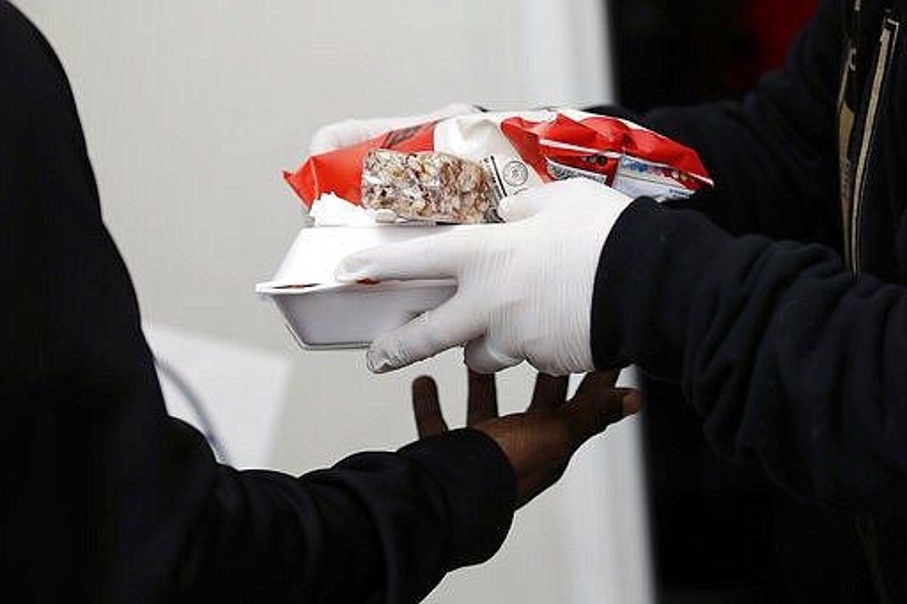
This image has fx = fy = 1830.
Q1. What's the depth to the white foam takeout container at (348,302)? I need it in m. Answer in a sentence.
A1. The white foam takeout container at (348,302) sits about 1.180 m away.

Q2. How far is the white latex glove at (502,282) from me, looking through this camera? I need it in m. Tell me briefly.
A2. Roughly 1.162 m from the viewpoint.

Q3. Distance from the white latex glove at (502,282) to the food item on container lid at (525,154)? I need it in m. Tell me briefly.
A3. Somewhere around 0.105 m.

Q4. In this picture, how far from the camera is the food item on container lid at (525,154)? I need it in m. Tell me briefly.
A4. 1.220 m from the camera.

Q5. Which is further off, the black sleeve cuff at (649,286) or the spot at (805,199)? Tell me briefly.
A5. Looks like the spot at (805,199).

